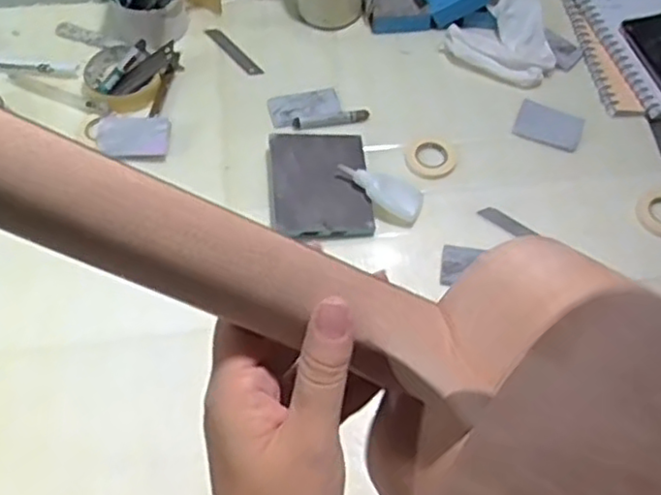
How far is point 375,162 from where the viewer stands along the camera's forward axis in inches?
28.27

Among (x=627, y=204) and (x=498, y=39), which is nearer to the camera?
(x=627, y=204)

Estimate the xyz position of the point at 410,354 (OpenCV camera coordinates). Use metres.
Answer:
(0.033, 0.043, 0.280)

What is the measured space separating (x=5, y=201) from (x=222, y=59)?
1.994 ft

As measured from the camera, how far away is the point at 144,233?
23.6cm

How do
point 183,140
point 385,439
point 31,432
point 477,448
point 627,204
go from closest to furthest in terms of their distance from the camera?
point 477,448
point 385,439
point 31,432
point 627,204
point 183,140

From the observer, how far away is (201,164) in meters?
0.733

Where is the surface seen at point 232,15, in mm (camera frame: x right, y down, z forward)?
(-121, -285, 844)

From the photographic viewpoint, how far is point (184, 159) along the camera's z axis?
2.413ft

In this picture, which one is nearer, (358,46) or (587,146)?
(587,146)

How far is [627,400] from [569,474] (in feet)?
0.130

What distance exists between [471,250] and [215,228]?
1.424 feet

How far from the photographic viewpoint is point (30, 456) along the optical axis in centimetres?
56.3

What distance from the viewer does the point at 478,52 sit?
30.53 inches

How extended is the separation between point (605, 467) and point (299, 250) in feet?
0.531

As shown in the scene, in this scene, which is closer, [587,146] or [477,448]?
[477,448]

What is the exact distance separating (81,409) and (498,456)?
0.400 m

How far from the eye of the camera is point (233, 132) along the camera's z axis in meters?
0.742

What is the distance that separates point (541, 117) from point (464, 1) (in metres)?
0.179

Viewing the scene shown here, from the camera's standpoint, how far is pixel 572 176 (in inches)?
27.24

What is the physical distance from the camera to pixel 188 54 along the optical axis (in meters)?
0.799

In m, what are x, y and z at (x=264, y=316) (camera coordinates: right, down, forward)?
(-0.025, 0.026, 0.267)

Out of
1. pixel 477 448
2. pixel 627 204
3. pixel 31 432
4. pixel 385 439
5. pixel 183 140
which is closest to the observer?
pixel 477 448
